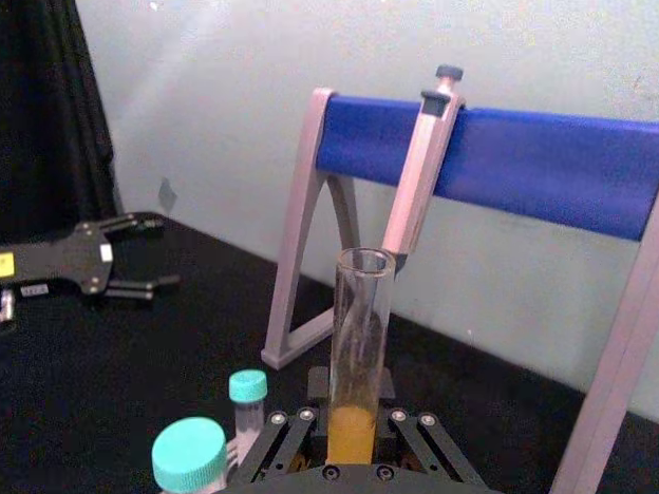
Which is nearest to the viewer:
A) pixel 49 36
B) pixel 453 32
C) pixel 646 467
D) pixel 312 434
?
pixel 312 434

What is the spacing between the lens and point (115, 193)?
0.958 metres

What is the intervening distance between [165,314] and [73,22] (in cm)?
67.3

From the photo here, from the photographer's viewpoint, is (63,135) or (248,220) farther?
(63,135)

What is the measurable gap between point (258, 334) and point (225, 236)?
29.7 cm

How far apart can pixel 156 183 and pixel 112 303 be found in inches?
21.34

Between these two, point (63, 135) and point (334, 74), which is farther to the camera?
point (63, 135)

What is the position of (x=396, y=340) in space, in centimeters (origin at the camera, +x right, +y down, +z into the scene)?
(7.8, 10.9, 48.3)

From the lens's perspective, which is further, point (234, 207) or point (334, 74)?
point (234, 207)

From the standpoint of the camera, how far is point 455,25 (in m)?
0.389

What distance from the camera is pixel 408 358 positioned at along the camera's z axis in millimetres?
455

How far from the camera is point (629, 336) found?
24.1 cm

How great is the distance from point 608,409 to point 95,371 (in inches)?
17.30

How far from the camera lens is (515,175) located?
27.9 centimetres

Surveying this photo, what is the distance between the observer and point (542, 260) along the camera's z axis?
40.4cm

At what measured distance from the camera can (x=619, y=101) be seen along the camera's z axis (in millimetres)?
327

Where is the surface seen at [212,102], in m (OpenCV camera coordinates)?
(-0.183, -0.227, 0.652)

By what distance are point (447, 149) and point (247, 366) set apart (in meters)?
0.292

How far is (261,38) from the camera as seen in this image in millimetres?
549

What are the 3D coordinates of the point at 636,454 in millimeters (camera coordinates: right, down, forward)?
(256, 173, 343)

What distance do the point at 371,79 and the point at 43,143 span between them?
75.5 cm

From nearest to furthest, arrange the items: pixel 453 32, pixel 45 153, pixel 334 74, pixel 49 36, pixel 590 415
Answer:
1. pixel 590 415
2. pixel 453 32
3. pixel 334 74
4. pixel 49 36
5. pixel 45 153

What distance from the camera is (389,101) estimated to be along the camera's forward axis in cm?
34.3
